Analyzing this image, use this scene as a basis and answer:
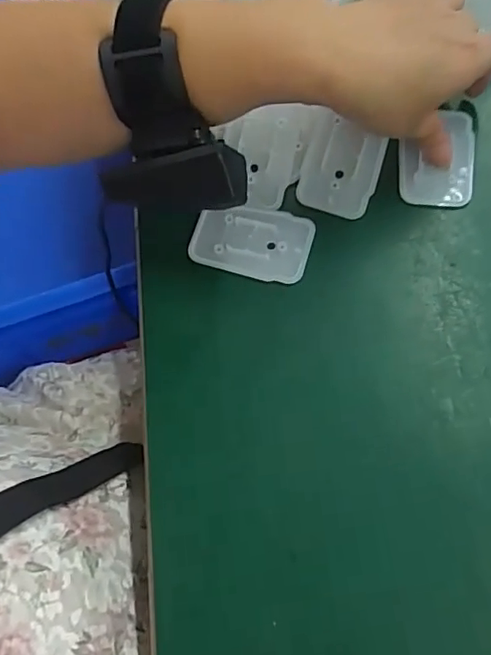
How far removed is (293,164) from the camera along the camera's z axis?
0.339m

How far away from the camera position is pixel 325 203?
13.07 inches

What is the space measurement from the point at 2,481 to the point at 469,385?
0.875 feet

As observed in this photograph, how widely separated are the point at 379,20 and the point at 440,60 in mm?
35

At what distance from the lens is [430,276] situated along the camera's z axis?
30.8 centimetres

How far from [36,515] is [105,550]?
46mm

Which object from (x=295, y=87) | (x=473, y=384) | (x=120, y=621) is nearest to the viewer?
(x=295, y=87)

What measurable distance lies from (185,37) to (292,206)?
0.380 feet

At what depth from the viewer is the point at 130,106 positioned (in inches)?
10.54

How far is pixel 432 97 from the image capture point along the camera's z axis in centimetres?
26.8

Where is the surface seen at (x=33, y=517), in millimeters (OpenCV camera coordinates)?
(-114, 104, 314)

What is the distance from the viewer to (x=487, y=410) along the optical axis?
0.912 ft

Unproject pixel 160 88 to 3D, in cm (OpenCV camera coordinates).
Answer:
(-3.7, -10.8, 26.2)

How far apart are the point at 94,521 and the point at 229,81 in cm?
25.5

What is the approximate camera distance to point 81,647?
0.289 meters

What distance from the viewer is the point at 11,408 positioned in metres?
0.436

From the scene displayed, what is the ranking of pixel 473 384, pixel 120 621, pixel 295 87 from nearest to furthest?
1. pixel 295 87
2. pixel 473 384
3. pixel 120 621

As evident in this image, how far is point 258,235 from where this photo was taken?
329 millimetres

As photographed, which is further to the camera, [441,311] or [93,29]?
[441,311]

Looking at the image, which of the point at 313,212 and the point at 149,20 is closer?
the point at 149,20

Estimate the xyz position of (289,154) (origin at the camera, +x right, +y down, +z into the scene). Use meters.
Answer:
(0.028, -0.104, 0.336)

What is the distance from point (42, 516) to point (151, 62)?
24.1cm
